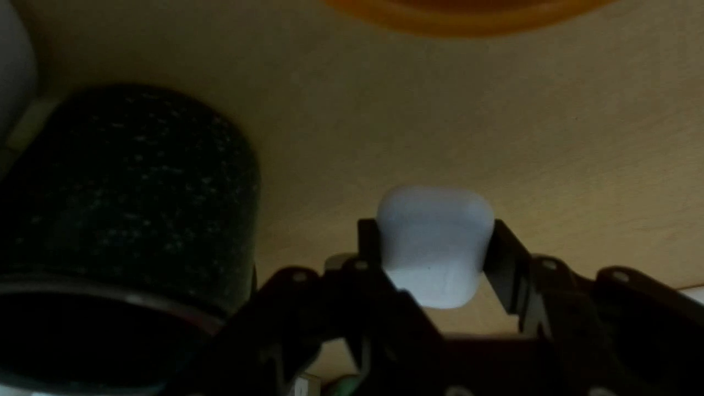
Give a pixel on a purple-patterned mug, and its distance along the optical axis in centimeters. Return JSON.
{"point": null, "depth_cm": null}
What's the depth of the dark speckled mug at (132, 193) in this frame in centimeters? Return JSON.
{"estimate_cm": 12.1}
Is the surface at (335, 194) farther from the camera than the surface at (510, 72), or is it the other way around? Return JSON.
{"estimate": "surface at (335, 194)"}
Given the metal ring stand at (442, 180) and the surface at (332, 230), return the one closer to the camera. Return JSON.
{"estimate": null}
